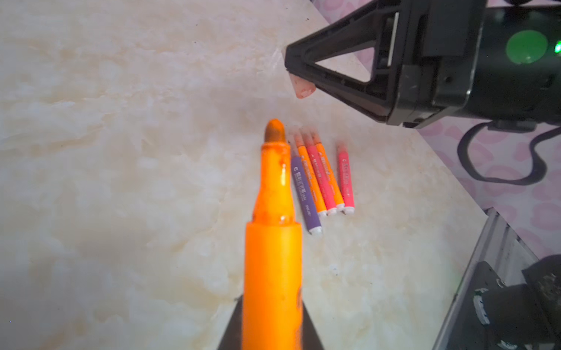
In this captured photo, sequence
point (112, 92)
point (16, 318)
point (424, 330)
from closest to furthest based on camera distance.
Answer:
point (16, 318)
point (112, 92)
point (424, 330)

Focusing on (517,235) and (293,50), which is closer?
(293,50)

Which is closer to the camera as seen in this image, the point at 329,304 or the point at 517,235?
the point at 329,304

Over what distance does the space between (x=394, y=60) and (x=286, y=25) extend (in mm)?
494

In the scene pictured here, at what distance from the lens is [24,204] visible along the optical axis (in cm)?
18.0

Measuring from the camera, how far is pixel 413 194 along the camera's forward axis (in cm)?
46.4

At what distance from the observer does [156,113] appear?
10.90 inches

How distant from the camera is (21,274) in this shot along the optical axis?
163 mm

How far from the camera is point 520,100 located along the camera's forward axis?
5.23 inches

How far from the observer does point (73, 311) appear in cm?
16.8

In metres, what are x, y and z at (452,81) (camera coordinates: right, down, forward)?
(0.078, -0.040, 0.117)

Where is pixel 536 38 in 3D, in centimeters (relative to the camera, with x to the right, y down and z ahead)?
(12.3, -6.2, 12.4)

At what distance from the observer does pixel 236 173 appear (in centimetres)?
29.2

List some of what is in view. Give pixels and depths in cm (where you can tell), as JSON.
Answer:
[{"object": "translucent pale pink pen cap", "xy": [302, 88], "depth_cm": 18.8}, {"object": "orange pen", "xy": [273, 270]}]

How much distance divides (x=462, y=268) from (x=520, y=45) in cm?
40.2

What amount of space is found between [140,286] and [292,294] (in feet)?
0.588

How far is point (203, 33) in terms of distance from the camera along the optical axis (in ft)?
1.290

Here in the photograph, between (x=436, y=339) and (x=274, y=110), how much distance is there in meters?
0.351
